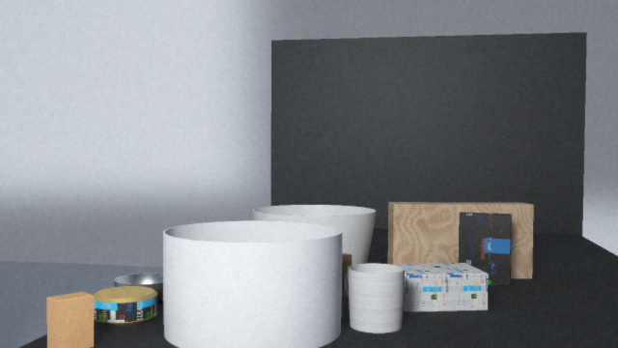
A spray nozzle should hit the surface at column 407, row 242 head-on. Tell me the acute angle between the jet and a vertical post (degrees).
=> 90
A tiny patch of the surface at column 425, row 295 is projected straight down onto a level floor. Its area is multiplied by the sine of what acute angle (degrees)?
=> 0
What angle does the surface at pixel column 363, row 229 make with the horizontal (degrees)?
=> 81
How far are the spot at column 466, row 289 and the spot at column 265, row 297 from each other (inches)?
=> 14
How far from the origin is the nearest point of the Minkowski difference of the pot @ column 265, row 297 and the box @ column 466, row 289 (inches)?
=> 4
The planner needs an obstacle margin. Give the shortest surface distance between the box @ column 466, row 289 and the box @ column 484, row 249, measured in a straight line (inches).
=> 4
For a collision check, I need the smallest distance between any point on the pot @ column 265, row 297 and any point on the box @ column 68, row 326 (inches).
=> 3
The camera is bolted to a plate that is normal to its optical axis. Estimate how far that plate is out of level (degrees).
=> 88
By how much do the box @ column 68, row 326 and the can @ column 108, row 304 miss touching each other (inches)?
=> 3
